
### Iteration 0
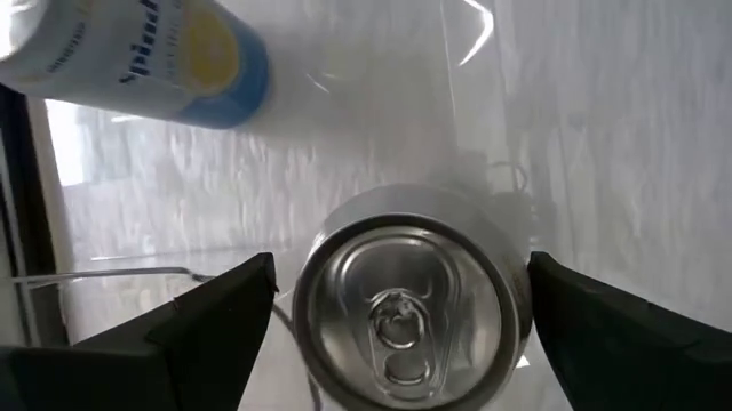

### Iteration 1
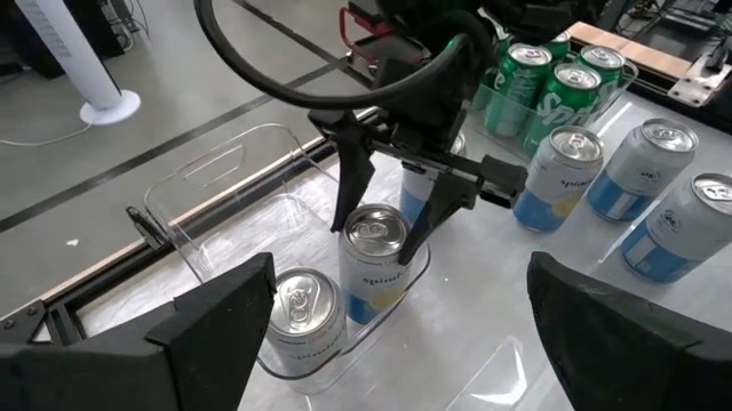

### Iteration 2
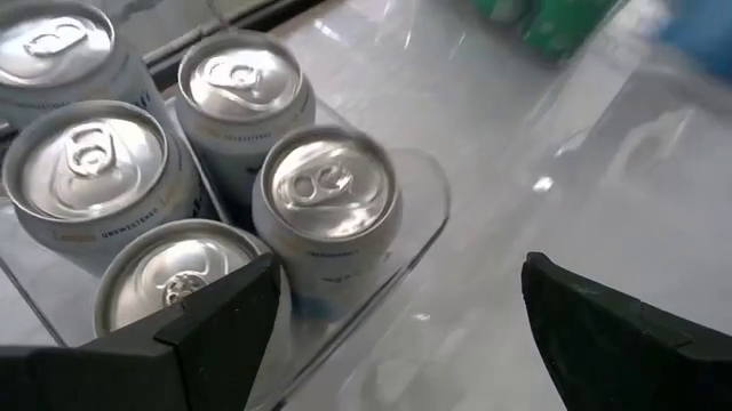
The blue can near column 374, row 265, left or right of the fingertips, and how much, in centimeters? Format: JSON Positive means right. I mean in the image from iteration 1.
{"right_cm": -0.6}
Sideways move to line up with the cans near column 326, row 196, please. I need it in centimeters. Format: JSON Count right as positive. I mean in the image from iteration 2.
{"right_cm": -2.7}
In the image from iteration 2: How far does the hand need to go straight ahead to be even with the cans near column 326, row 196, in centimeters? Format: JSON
{"result_cm": 4.5}
